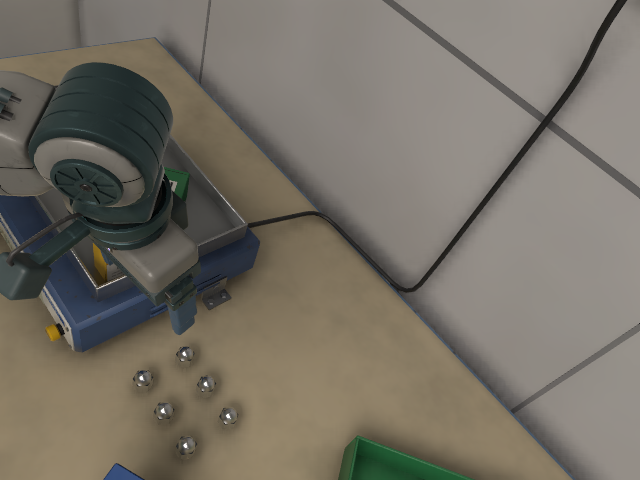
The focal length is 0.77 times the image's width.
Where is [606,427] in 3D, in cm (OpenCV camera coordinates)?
(39.5, 25.8, 68.5)

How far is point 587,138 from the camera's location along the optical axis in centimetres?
56.5

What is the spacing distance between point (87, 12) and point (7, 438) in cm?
125.2

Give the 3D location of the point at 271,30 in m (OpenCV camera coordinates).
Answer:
(-0.086, -0.371, 0.881)

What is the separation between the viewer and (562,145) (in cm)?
58.8

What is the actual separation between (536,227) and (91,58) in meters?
0.909

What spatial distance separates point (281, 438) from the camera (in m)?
0.642

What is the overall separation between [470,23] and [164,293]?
49.0 cm

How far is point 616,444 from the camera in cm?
68.4

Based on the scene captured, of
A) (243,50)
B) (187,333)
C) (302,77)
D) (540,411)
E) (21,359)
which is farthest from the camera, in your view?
(243,50)

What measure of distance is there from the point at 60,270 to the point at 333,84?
496 millimetres

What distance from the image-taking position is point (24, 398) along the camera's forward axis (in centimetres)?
58.6

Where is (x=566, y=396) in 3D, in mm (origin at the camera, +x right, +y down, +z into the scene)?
(354, 225, 714)

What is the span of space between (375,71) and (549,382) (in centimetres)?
52.6

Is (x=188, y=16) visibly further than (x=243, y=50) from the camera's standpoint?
Yes

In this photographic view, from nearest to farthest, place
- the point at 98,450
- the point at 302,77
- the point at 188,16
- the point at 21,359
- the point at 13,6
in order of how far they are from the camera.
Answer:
the point at 98,450
the point at 21,359
the point at 302,77
the point at 188,16
the point at 13,6

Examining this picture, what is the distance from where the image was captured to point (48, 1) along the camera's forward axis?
1.373 m

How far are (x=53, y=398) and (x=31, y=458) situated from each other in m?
0.069

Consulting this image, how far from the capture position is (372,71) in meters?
0.752

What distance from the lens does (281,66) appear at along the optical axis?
897 mm

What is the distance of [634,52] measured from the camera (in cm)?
50.2

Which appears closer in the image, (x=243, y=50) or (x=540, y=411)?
(x=540, y=411)

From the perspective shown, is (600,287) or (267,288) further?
(267,288)
